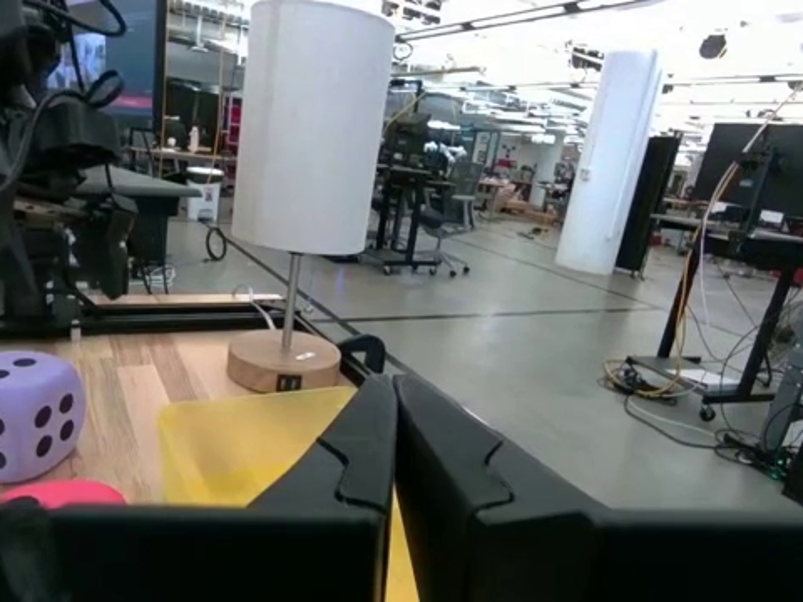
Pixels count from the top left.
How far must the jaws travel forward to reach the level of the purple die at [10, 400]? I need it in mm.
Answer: 252 mm
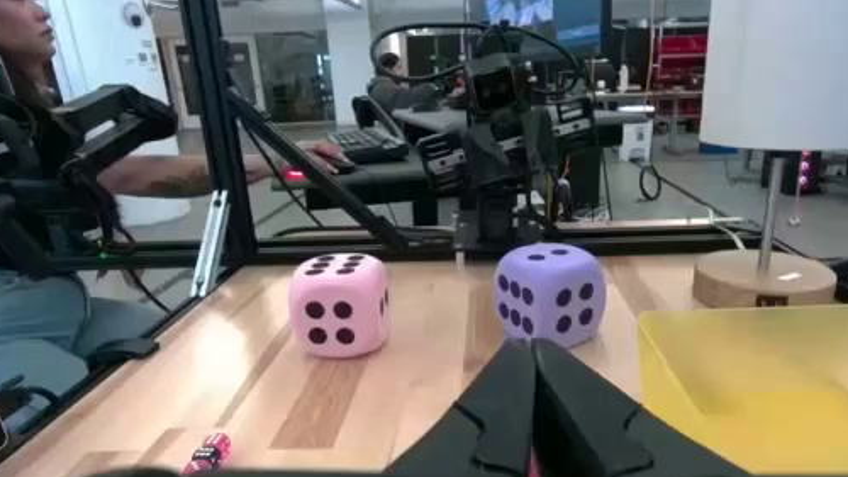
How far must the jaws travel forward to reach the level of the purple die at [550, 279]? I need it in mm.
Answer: 356 mm
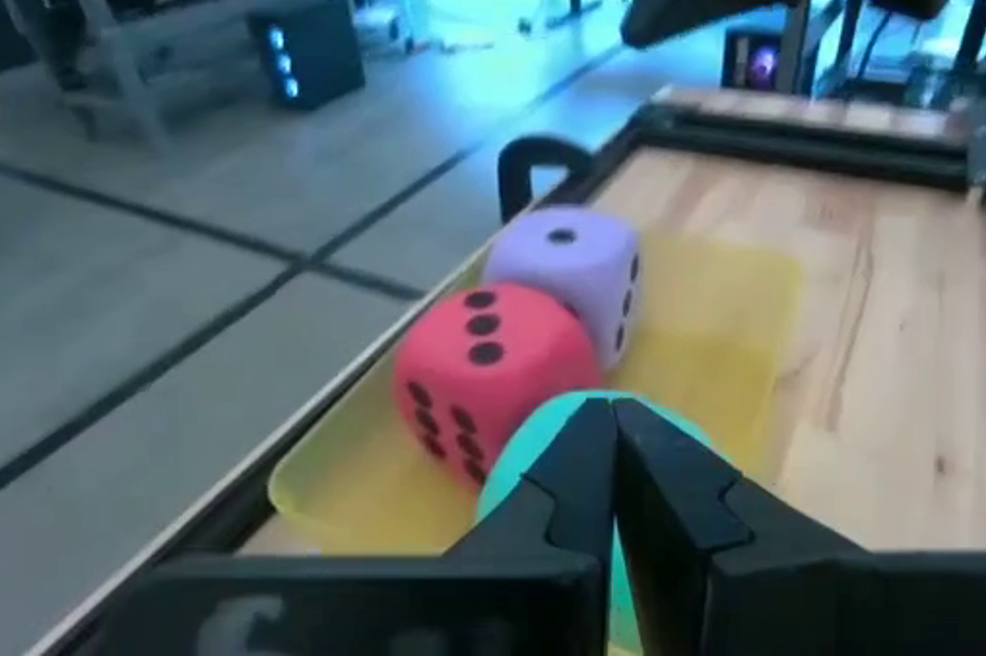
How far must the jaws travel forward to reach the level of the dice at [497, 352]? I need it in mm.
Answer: 170 mm
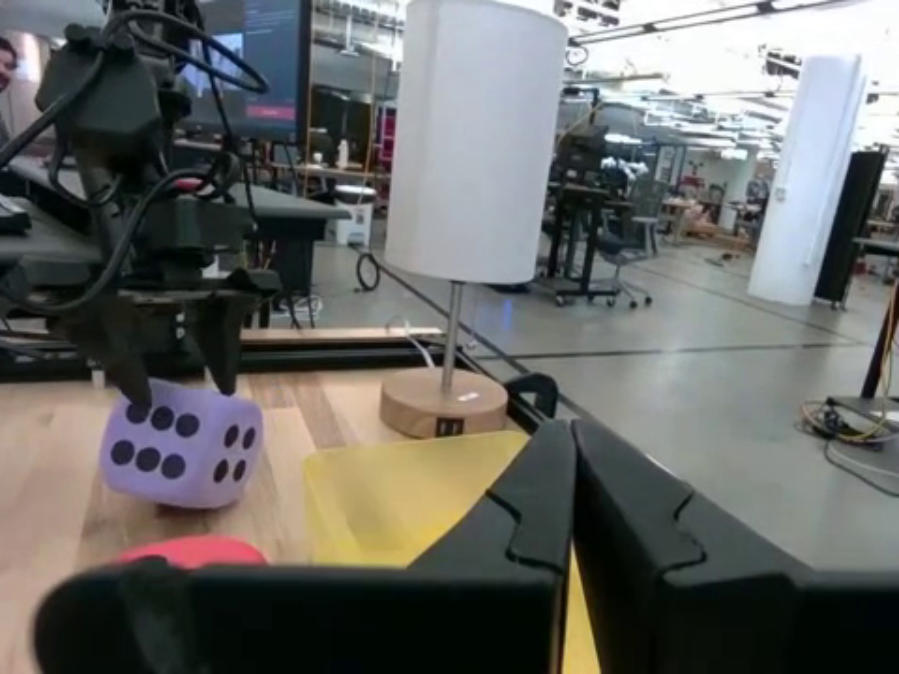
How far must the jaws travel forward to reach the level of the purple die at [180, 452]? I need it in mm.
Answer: 274 mm
